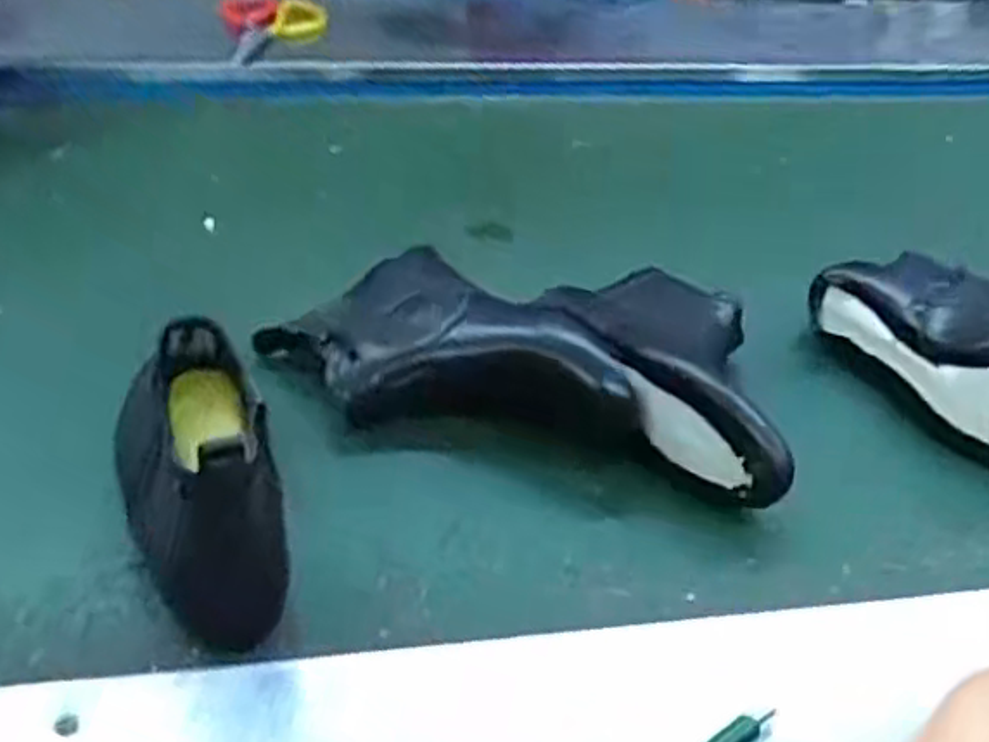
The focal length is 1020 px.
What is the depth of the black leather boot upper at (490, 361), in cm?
70.9
